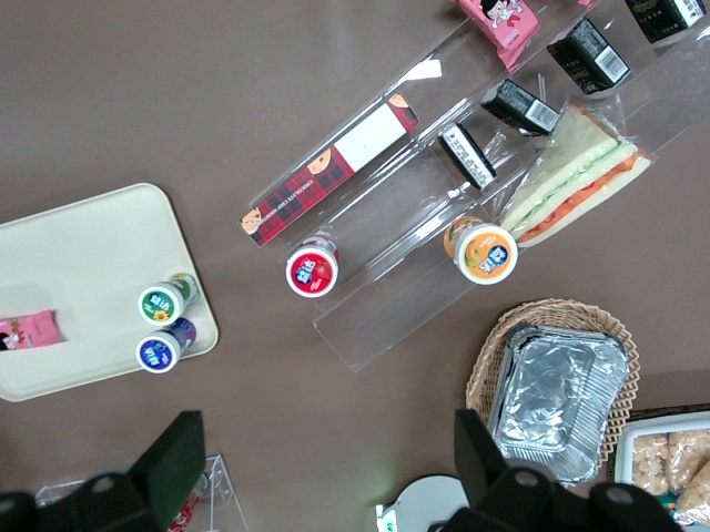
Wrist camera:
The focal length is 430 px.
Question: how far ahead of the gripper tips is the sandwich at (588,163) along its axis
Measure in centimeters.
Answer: 22.4 centimeters

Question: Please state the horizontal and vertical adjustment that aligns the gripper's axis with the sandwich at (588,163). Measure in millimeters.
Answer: right 203 millimeters; up 114 millimeters

